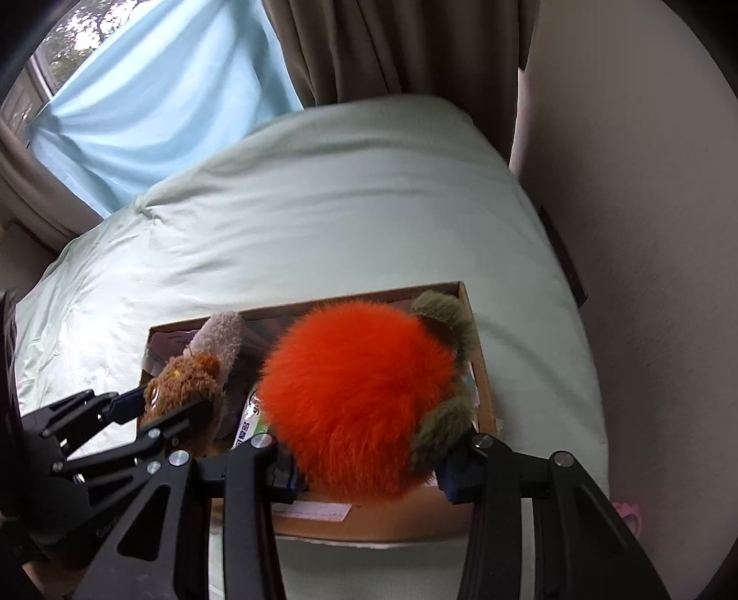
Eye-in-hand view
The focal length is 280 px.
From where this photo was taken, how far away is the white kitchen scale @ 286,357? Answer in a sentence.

I don't see any white kitchen scale in this image.

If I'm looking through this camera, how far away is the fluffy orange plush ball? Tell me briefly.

0.074 m, roughly.

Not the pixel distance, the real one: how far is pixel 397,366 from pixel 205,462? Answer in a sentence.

I get 0.068 m.

